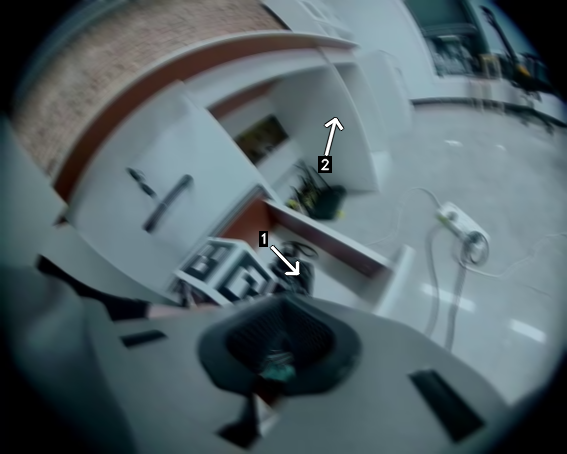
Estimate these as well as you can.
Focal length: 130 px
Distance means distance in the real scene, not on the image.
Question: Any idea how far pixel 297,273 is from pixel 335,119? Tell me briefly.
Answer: Looks like 63.7 centimetres.

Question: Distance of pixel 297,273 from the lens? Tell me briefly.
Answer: Looks like 24.1 centimetres.

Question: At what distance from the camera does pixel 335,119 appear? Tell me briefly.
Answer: Looks like 47.0 centimetres.

